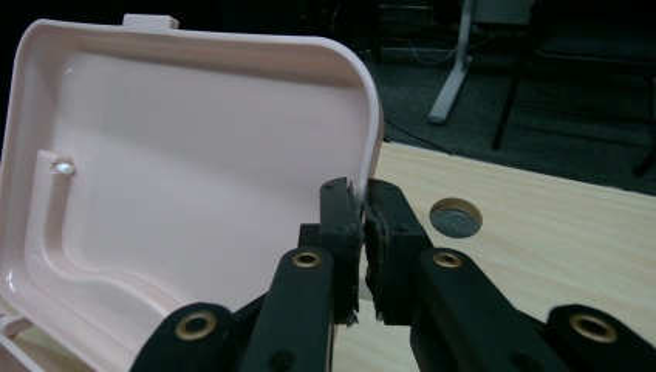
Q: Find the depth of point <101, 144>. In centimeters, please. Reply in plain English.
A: Point <101, 144> has a depth from the camera of 21.5 cm.
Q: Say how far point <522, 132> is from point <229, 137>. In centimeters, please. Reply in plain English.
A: From point <522, 132> to point <229, 137> it is 138.0 cm.
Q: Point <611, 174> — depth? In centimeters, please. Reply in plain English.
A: From the viewpoint of this photo, point <611, 174> is 110.7 cm away.
